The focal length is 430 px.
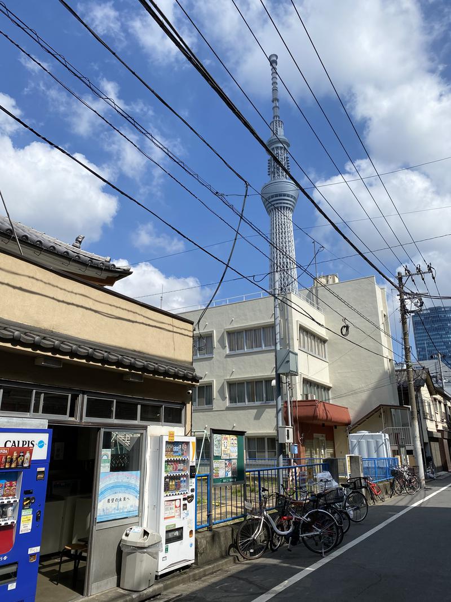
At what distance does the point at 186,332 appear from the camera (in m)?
9.63

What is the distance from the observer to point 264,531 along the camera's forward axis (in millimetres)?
8617

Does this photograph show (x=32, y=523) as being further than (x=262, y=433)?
No

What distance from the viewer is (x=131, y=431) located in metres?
7.31

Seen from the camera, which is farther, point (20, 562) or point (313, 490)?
point (313, 490)

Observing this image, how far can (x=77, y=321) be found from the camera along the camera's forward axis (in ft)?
23.4

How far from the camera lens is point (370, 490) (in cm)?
1562

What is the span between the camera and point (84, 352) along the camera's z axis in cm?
623

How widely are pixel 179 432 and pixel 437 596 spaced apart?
4.79m

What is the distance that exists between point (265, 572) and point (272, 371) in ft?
63.0

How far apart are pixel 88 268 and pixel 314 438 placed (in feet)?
68.5

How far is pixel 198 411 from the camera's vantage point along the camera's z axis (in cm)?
2889

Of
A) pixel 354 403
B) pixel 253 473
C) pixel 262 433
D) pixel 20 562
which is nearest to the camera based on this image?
pixel 20 562

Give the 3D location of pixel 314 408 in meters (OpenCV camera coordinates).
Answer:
(4.98, 6.00, 24.27)

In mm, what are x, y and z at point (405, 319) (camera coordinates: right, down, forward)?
(9703, 972, 23328)

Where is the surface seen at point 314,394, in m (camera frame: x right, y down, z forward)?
(5.89, 6.17, 28.70)

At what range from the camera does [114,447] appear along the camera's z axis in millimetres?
6988

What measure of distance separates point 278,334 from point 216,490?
7109mm

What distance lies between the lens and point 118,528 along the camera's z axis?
673 centimetres

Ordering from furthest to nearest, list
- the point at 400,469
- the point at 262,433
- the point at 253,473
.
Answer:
1. the point at 262,433
2. the point at 400,469
3. the point at 253,473

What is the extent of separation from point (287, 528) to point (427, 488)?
16.4 meters

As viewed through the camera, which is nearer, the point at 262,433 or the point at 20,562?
the point at 20,562

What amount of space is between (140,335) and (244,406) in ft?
65.3
